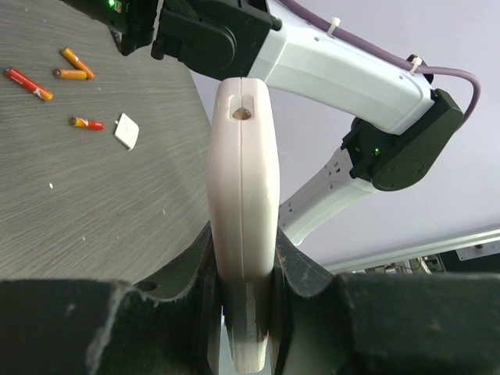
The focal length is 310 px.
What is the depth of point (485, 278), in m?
0.03
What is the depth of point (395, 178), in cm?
34.8
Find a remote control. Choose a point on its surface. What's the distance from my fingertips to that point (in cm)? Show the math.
Where the fingertips would meet: pixel (243, 226), depth ~ 14.9 cm
Remote control: pixel (244, 180), depth ~ 7.2 cm
Ahead = object depth - fingertip depth = 7.2 - 14.9 = -7.7 cm
Right of the fingertips ~ 0.2 cm
Down from the fingertips ~ -2.0 cm
Total distance = sqrt(ahead**2 + right**2 + down**2) = sqrt((-7.7)**2 + 0.2**2 + (-2.0)**2) = 8.0 cm
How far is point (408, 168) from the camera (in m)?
0.34
